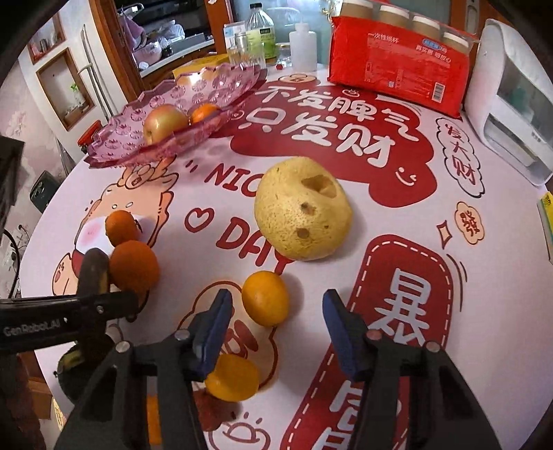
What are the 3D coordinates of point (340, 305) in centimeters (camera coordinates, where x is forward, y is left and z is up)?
(10.0, -3.2, -3.4)

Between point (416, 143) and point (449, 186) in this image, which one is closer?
point (449, 186)

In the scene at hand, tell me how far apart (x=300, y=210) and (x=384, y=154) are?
0.566ft

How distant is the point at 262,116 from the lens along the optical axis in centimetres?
27.3

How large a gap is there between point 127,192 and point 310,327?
0.892 ft

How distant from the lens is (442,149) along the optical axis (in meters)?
0.219

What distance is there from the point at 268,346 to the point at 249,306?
3.3 cm

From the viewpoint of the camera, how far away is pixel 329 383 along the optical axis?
116mm

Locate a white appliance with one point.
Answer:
[511, 93]

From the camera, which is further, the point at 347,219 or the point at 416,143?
the point at 416,143

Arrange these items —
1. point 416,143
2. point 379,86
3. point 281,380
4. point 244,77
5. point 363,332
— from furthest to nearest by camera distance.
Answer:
1. point 379,86
2. point 244,77
3. point 416,143
4. point 281,380
5. point 363,332

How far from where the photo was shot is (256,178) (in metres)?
0.208

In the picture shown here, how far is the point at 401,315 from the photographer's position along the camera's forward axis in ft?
0.433

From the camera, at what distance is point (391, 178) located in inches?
7.68

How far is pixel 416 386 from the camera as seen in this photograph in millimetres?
53

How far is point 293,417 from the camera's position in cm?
10.6

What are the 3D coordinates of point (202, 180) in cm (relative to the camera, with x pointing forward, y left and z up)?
(21.6, 8.2, 6.4)

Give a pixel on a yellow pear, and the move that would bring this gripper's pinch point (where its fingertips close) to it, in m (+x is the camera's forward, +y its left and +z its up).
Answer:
(302,208), offset (-0.014, -0.013, 0.053)

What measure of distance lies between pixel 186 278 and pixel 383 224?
0.575 feet
